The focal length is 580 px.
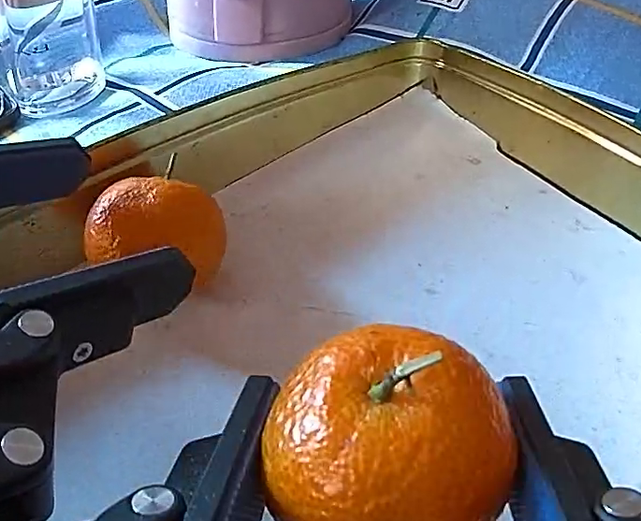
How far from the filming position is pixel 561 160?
230 millimetres

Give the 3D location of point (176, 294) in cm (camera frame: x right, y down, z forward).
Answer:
(-3.5, 0.8, 13.7)

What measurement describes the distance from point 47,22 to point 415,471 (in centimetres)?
31.9

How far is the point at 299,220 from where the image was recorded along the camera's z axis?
0.222 meters

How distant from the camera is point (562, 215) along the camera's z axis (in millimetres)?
224

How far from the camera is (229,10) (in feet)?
1.110

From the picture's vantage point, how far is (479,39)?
13.06 inches

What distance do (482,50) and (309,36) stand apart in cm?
11.6

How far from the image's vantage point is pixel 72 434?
15.3 centimetres

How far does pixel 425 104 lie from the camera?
0.268 m

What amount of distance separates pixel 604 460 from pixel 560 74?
0.782ft

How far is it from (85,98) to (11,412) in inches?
11.24

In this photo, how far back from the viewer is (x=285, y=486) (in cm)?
8.4

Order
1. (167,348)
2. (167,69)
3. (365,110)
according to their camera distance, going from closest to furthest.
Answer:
1. (167,348)
2. (365,110)
3. (167,69)

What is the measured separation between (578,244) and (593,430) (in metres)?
0.086

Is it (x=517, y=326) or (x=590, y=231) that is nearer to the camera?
(x=517, y=326)

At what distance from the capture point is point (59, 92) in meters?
0.315

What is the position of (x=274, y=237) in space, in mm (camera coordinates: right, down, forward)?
(-17, -9, 215)

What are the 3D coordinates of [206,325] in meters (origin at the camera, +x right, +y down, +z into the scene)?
(-0.037, 0.021, 0.184)

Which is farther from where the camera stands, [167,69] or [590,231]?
[167,69]

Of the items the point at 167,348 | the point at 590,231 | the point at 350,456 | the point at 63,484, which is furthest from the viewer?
the point at 590,231

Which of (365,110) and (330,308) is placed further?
(365,110)

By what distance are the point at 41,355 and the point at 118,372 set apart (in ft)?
0.261
